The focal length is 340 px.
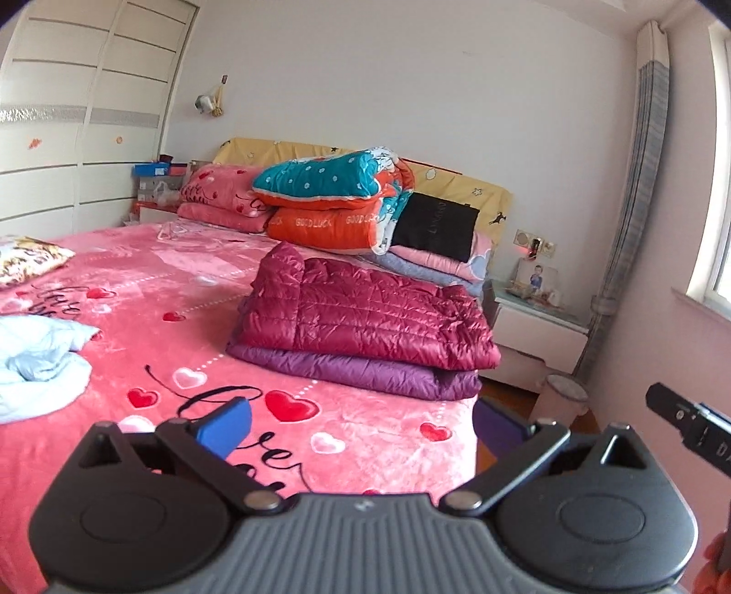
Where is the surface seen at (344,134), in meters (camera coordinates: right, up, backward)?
(-0.116, 1.084, -1.773)

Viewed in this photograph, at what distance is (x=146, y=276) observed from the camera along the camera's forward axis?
0.789 meters

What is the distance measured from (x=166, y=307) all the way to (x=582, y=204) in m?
1.910

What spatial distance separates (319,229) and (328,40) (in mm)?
1369

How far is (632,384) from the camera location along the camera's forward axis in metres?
1.126

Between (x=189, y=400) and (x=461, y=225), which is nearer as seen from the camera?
(x=189, y=400)

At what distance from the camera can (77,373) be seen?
36.6 cm

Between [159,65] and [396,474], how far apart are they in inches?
119.16

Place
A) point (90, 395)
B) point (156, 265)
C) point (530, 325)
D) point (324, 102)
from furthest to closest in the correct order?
point (324, 102), point (530, 325), point (156, 265), point (90, 395)

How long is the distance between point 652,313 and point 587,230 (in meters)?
0.647

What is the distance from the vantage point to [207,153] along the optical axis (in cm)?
205.6

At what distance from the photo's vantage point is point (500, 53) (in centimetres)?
133.6

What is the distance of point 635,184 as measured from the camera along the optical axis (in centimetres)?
113.1

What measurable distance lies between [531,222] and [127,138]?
2780mm

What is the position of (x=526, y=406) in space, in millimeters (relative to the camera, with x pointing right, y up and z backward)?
(790, -417, -1496)

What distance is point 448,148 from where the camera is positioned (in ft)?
5.360

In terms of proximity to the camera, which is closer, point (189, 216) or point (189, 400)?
point (189, 400)

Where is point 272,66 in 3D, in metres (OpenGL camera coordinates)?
(-0.602, 1.680, -1.736)

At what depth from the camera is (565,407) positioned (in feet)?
3.906

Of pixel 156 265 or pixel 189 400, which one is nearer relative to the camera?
pixel 189 400

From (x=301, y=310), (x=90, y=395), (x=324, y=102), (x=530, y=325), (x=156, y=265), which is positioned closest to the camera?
(x=90, y=395)

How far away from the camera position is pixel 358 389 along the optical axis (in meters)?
0.579

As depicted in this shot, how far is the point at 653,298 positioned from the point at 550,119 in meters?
1.061
